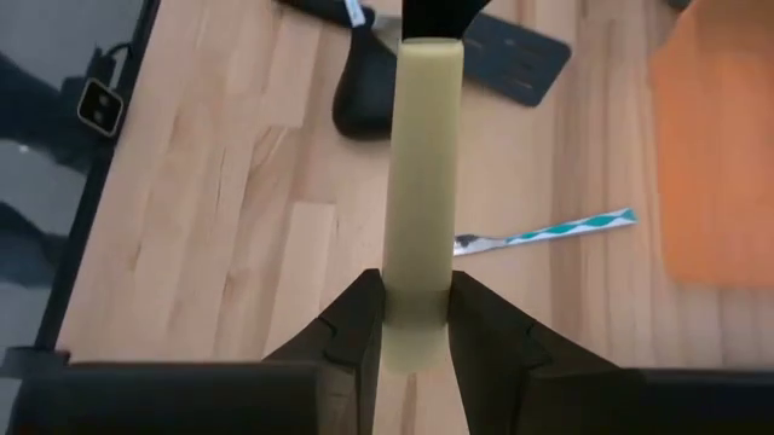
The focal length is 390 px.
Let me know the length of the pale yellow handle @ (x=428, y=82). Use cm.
Around 8.1cm long.
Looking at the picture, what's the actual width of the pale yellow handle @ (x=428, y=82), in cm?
I'd say 1.5cm.
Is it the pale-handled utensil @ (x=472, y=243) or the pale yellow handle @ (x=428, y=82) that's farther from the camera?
Looks like the pale-handled utensil.
